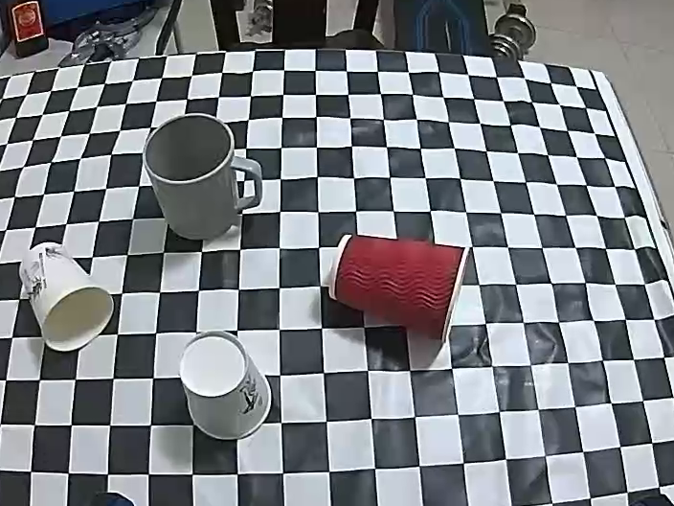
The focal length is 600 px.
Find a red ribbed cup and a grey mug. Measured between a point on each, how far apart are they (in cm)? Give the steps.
Red ribbed cup: pixel (408, 283), depth ≈ 55.9 cm
Grey mug: pixel (190, 136), depth ≈ 60.6 cm
Gap in the image plane ≈ 28.9 cm
Depth gap = 60.6 - 55.9 = 4.7 cm
Distance = sqrt(gap in the image plane^2 + depth gap^2) = sqrt(28.9^2 + 4.7^2) = 29.3 cm
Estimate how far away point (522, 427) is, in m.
0.588
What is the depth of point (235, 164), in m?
0.585
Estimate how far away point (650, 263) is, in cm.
68.8
